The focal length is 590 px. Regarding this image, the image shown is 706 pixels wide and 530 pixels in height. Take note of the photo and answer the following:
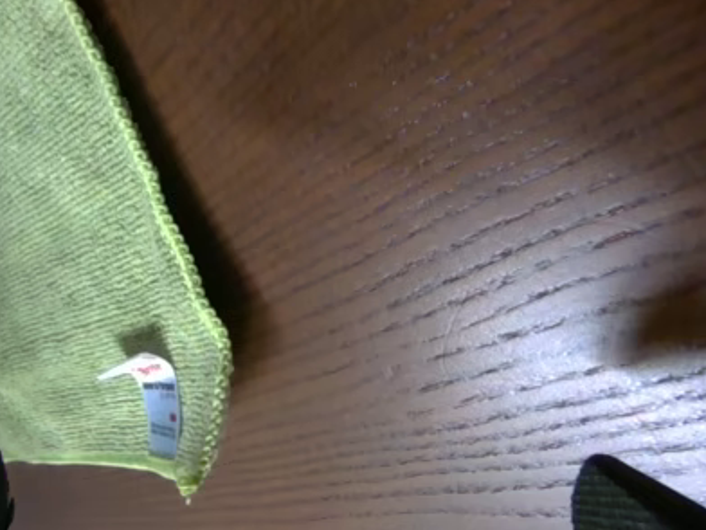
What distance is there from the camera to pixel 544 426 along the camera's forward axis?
123 millimetres

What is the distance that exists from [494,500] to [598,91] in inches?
3.57

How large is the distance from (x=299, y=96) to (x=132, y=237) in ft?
0.215

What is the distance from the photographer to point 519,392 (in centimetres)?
12.2

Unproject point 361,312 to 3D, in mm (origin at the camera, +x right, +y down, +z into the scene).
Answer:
(1, 11, 131)

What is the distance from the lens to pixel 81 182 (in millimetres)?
151

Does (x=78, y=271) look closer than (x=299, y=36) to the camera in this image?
No

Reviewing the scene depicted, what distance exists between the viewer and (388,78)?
0.108 m

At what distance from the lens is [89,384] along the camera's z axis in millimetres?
189

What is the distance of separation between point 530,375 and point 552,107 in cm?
5.2

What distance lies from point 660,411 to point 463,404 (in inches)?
1.44

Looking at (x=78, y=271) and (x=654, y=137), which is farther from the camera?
(x=78, y=271)

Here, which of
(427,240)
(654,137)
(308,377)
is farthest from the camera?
(308,377)

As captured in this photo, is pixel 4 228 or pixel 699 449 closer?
pixel 699 449

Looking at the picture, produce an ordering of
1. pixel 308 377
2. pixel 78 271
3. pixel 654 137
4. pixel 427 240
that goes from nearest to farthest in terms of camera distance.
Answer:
1. pixel 654 137
2. pixel 427 240
3. pixel 308 377
4. pixel 78 271

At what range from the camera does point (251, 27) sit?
11.4cm

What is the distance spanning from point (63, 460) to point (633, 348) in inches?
8.09

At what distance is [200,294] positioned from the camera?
0.139 m

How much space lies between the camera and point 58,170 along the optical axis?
0.154 meters

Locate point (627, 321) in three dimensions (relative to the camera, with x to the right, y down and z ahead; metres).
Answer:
(0.047, 0.010, 0.107)

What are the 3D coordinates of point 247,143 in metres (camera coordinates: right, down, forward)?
(-0.023, -0.026, 0.126)

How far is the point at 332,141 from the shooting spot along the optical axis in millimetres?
117

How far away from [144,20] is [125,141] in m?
0.028
